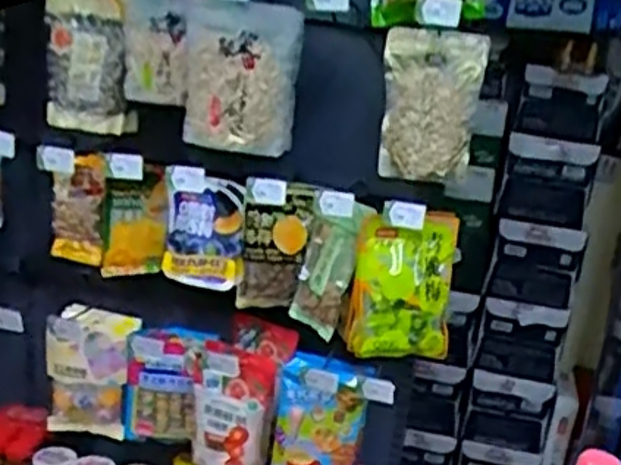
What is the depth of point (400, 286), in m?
1.402
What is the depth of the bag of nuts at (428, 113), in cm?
135.9
